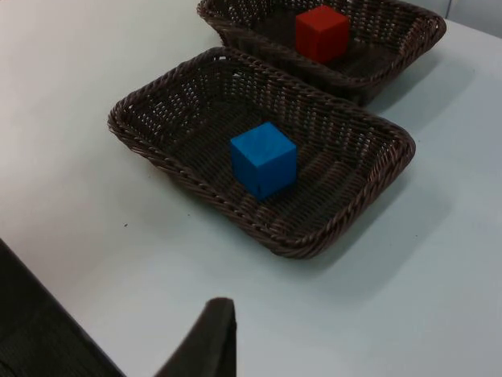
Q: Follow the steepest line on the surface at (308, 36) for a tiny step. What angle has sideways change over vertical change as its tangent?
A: approx. 1 deg
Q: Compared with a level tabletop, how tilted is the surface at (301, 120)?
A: approx. 70 deg
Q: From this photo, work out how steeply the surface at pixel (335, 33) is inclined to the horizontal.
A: approx. 89 deg
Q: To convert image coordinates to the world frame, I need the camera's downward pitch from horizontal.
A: approx. 47 deg
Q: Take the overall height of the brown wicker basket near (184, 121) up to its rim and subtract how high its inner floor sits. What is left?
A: approx. 5.2 cm
